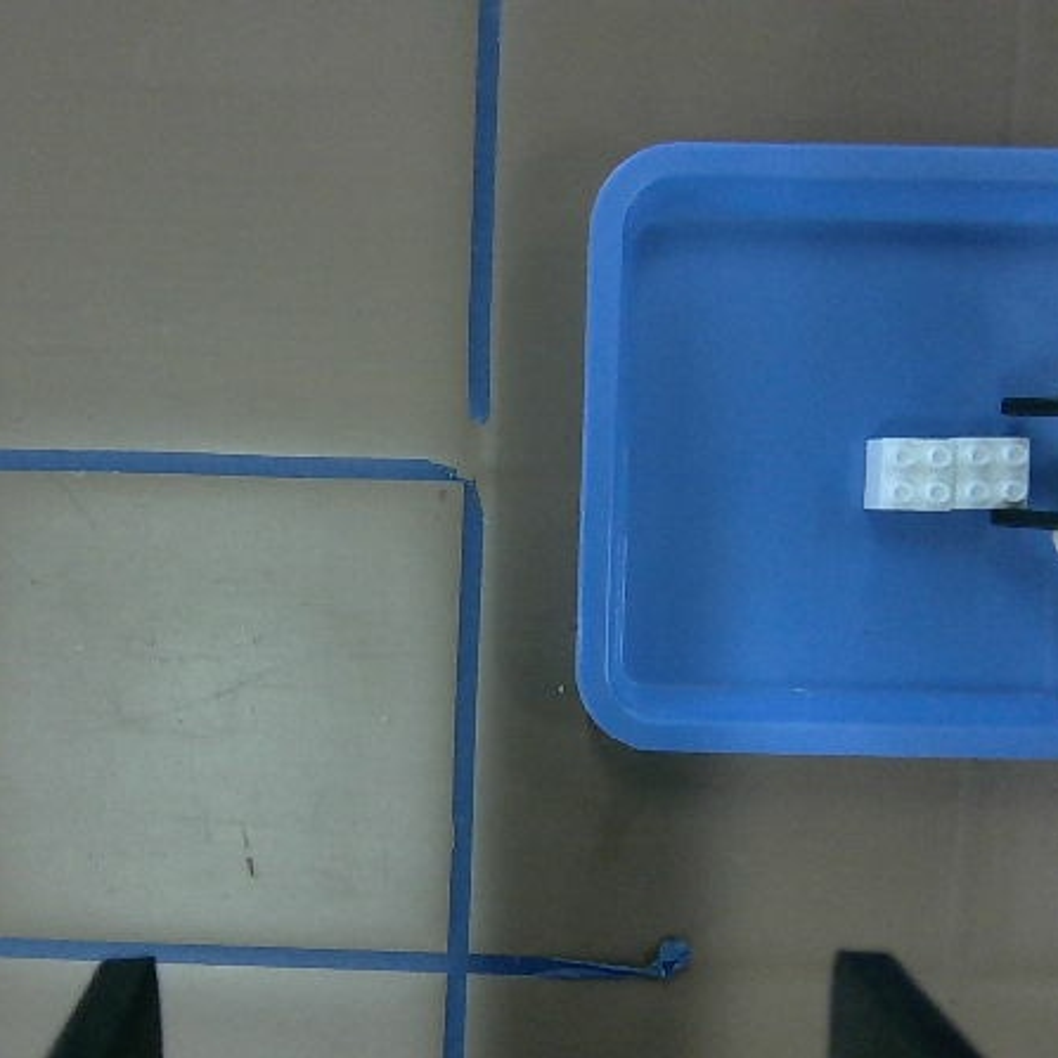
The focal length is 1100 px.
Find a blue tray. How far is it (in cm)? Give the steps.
Position in the image: (801, 301)
Endpoints: (871, 754), (880, 148)
Size in the image = √((880 - 871)² + (754 - 148)²) = 606 px
Real size ≈ 26.3 cm
Distance = focal length · real size / size in the image = 1100 · 26.3 / 606 = 47.7 cm
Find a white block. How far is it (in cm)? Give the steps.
Position in the image: (917, 474)
Endpoints: (867, 474), (1028, 474)
Size in the image = 1028 - 867 = 161 px
Real size ≈ 6.9 cm
Distance = focal length · real size / size in the image = 1100 · 6.9 / 161 = 47.1 cm
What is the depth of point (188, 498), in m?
0.520
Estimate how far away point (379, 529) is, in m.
0.519
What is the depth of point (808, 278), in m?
0.502
